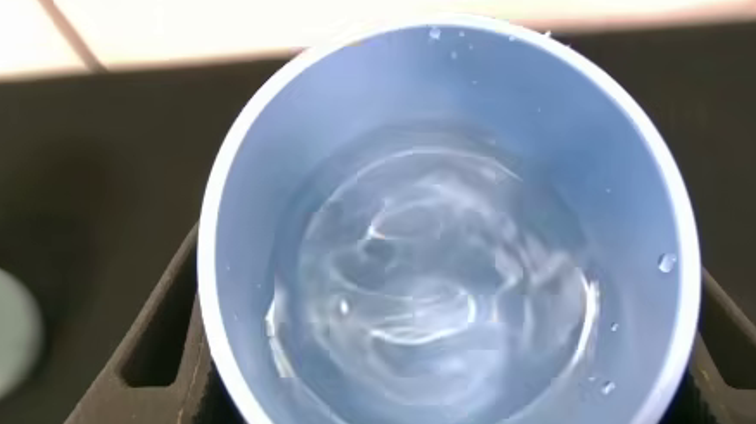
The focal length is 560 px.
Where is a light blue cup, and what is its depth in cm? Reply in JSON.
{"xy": [466, 71], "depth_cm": 9.3}
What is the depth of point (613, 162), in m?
0.09
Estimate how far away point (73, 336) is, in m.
0.26
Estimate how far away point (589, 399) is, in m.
0.09
